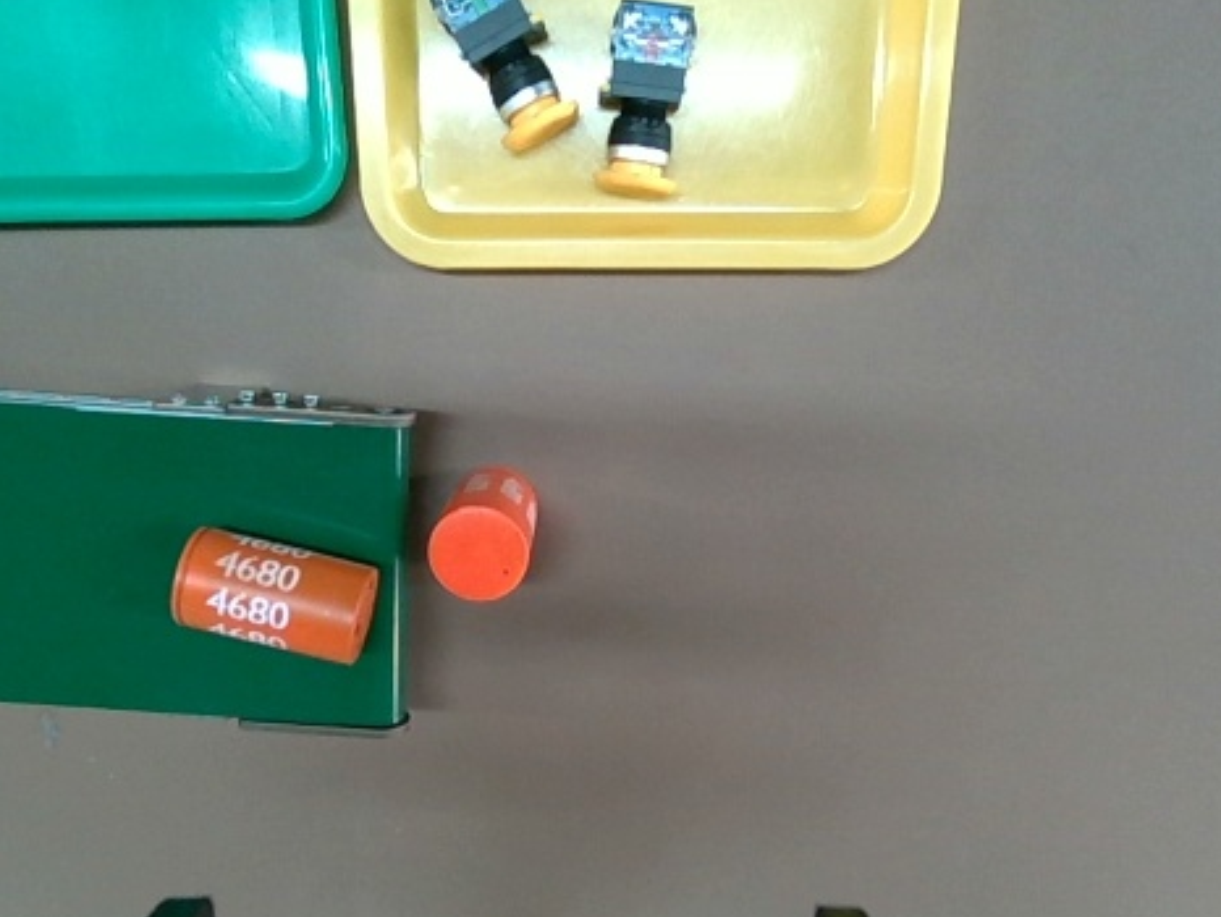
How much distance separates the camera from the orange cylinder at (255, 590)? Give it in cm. It's 45.3 cm away.
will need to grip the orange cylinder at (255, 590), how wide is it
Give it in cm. Best guess: 4.5 cm.
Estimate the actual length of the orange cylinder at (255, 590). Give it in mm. Looks like 88 mm.
